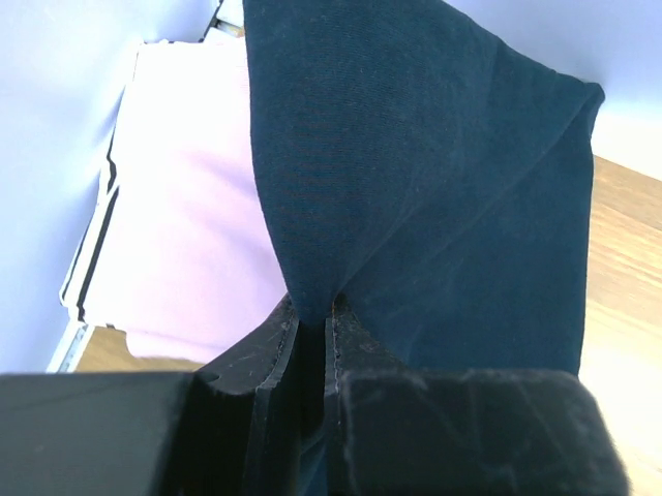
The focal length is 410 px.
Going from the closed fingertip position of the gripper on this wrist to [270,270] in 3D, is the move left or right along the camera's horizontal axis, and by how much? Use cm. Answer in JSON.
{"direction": "left", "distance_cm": 3.3}

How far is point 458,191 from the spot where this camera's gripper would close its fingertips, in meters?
0.087

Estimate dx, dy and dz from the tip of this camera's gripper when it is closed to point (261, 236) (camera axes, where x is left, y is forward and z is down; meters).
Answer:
(0.040, 0.105, -0.027)

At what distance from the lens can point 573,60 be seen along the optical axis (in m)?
0.217

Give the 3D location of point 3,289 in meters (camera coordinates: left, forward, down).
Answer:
(0.236, 0.286, 0.026)

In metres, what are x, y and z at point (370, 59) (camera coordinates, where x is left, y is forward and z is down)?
(-0.013, 0.142, -0.069)

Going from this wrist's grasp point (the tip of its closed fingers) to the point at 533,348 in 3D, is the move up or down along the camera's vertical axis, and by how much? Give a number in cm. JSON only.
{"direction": "down", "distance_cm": 3.7}

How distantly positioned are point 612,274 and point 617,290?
0.010 m

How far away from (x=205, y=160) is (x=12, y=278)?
0.550ft

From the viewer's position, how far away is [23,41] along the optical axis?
0.228 metres

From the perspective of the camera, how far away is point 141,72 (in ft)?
0.924

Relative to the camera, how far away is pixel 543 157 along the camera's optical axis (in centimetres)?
23.1

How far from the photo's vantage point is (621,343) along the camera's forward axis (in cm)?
24.0

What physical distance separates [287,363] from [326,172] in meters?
0.070

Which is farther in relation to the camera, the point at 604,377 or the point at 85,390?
the point at 604,377

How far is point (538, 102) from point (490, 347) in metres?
0.136

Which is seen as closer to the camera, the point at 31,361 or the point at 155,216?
the point at 155,216

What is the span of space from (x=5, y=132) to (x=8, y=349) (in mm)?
174

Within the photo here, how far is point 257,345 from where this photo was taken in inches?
3.62

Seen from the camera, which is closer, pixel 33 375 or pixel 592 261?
pixel 33 375

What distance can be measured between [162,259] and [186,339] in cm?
5.4

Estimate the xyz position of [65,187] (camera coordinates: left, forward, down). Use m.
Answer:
(0.197, 0.295, -0.049)

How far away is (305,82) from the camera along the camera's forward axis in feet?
0.429

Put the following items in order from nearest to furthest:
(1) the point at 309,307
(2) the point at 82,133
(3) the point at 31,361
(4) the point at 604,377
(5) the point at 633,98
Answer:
(1) the point at 309,307
(5) the point at 633,98
(4) the point at 604,377
(2) the point at 82,133
(3) the point at 31,361

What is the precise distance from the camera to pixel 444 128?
16.9cm

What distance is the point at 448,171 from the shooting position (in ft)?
0.582

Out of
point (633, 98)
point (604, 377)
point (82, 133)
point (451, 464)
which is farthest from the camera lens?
point (82, 133)
